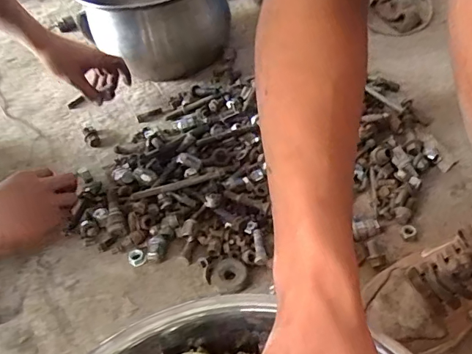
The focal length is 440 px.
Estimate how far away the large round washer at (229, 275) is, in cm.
52.3
